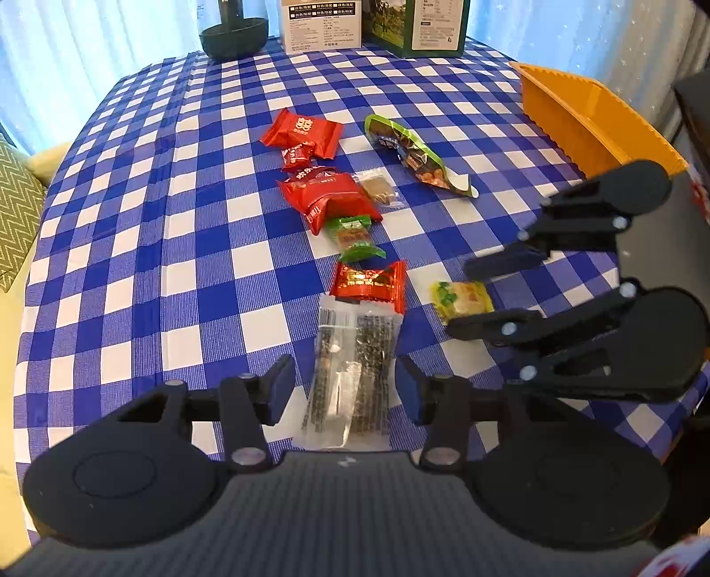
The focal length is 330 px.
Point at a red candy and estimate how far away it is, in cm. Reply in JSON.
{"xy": [370, 284], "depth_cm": 19.5}
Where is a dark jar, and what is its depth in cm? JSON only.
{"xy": [233, 37], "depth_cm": 42.2}
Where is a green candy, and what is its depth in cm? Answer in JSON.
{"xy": [355, 235], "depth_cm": 22.2}
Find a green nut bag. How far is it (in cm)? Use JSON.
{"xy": [412, 155], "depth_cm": 26.1}
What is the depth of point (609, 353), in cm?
9.9
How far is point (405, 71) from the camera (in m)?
0.41
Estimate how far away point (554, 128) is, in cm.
31.3
